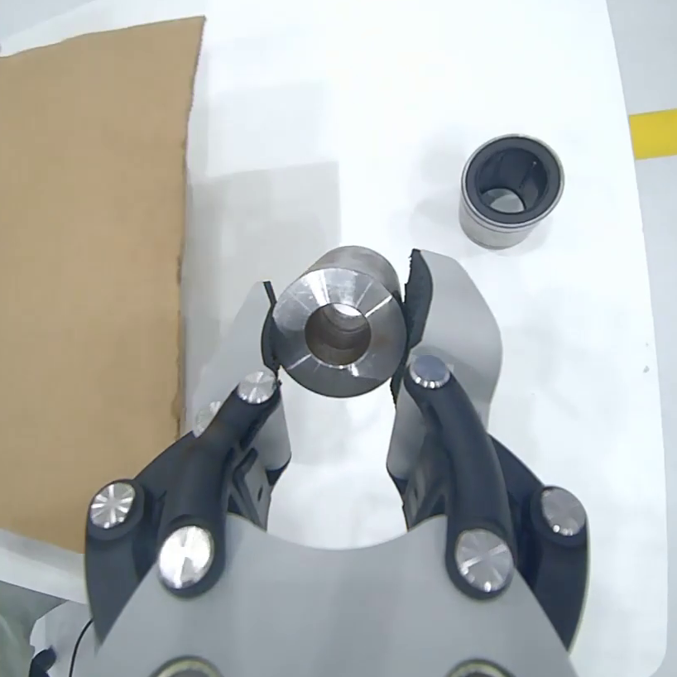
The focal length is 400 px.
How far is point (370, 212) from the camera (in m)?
0.296
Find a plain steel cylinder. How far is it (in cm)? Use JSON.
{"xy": [342, 353], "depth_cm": 10.7}
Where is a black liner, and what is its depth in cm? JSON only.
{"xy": [513, 191], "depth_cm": 25.8}
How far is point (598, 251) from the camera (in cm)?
25.0
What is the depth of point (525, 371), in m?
0.258
